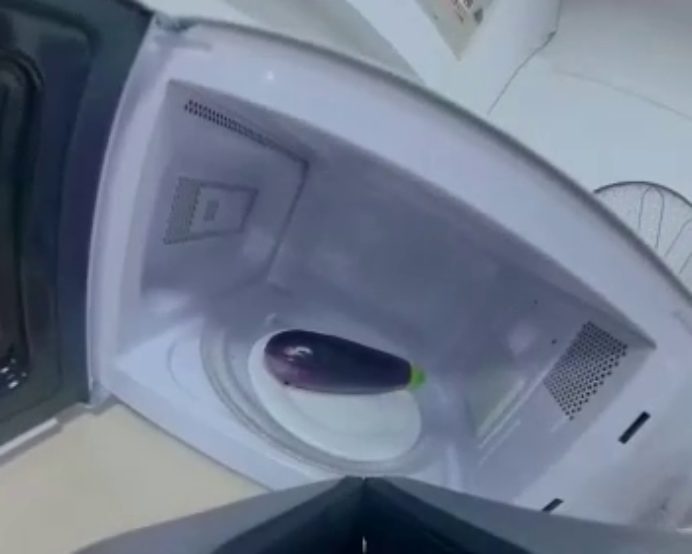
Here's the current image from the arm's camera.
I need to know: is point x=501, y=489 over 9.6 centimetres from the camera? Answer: Yes.
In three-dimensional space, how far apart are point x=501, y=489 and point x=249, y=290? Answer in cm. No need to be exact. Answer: Roughly 33 centimetres.
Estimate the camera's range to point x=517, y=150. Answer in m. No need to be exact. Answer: Looks like 0.10 metres.
